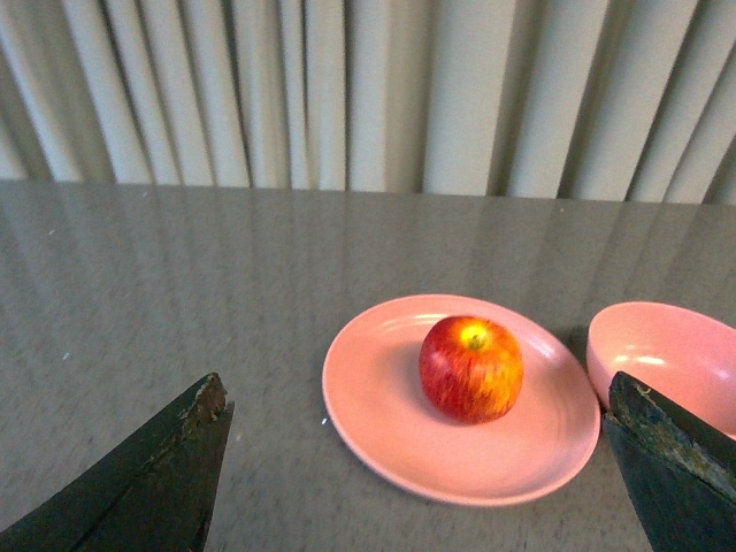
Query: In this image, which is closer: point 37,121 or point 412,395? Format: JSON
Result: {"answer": "point 412,395"}
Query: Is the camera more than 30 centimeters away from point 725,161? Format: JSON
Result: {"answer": true}
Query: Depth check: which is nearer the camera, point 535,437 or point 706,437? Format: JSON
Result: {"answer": "point 706,437"}
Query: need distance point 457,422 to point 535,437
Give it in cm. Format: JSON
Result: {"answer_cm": 5.4}
